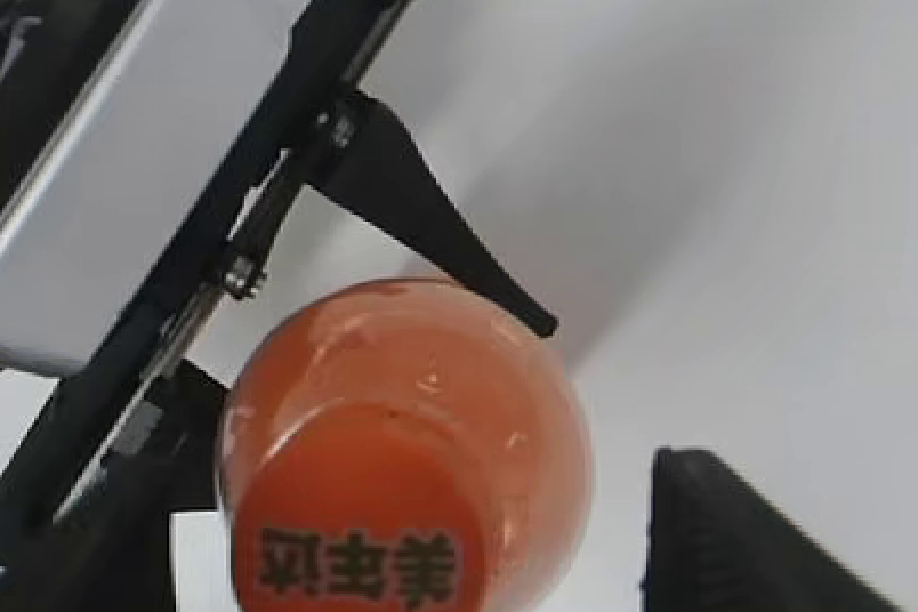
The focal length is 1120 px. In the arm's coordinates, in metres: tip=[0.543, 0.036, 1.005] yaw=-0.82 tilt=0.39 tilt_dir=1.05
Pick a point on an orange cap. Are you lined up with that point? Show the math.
Orange cap: at (359, 560)
Spot straight below the gripper: (412, 542)
Error right in the image ~ -0.005 m
Error up in the image ~ -0.001 m
Image right, in the arm's axes = (cos(yaw), sin(yaw)) = (cos(-0.82), sin(-0.82)) = (0.682, -0.731)
Image up, in the arm's axes = (-sin(yaw), cos(yaw)) = (0.731, 0.682)
Move = error right * image right + error up * image up = -0.005 * (0.682, -0.731) + (-0.001) * (0.731, 0.682) = (-0.004, 0.003) m
New position = tip + move = (0.543, 0.036) + (-0.004, 0.003) = (0.539, 0.039) m
Length of the move = sqrt((-0.004)**2 + 0.003**2) = 0.005 m
Lined up (within 0.02 m)? 0.005 < 0.02, so yes
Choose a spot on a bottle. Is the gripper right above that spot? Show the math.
Bottle: at (405, 441)
Spot straight below the gripper: (412, 542)
Error right in the image ~ 0.000 m
Error up in the image ~ 0.011 m
Image right, in the arm's axes = (cos(yaw), sin(yaw)) = (cos(-0.82), sin(-0.82)) = (0.682, -0.731)
Image up, in the arm's axes = (-sin(yaw), cos(yaw)) = (0.731, 0.682)
Move = error right * image right + error up * image up = 0.000 * (0.682, -0.731) + 0.011 * (0.731, 0.682) = (0.008, 0.008) m
New position = tip + move = (0.543, 0.036) + (0.008, 0.008) = (0.551, 0.044) m
Length of the move = sqrt(0.008**2 + 0.008**2) = 0.011 m
Lined up (within 0.02 m)? 0.011 < 0.02, so yes
